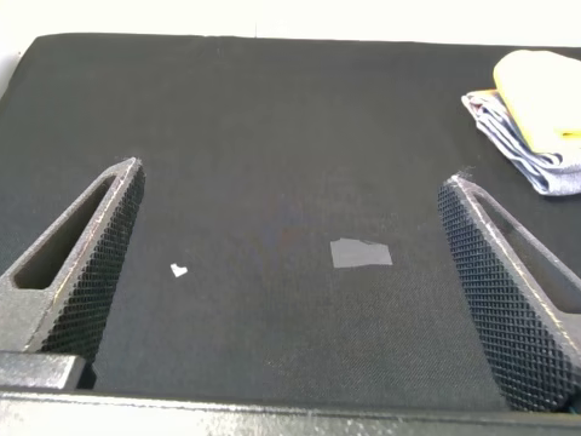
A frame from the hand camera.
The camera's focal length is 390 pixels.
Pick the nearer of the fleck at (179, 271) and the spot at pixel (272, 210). The fleck at (179, 271) is closest.
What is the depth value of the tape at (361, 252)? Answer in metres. Its depth is about 0.408 m.
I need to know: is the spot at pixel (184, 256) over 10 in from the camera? yes
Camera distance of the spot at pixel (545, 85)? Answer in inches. Depth: 19.9 in.
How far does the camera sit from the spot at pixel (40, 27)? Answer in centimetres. I'd estimate 61.1 cm.
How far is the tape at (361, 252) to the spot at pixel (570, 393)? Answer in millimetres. Straight line: 334 mm.
